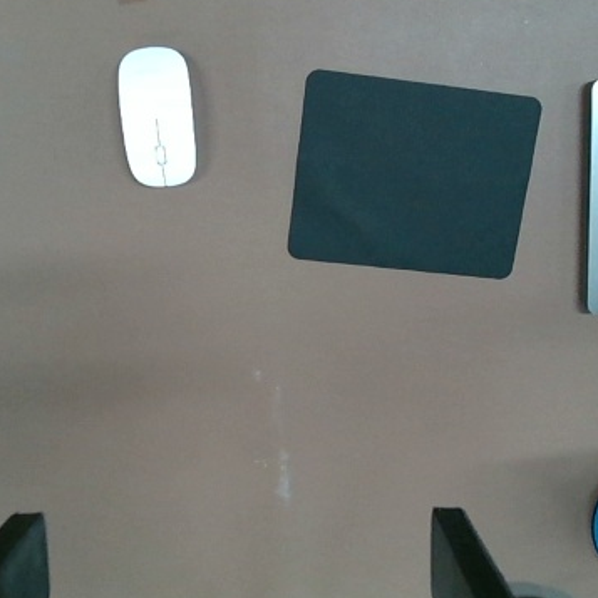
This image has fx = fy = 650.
What's the move from fingertips to the mouse, per gripper axis?
Left: 9.6 centimetres / up: 19.6 centimetres / forward: 38.1 centimetres
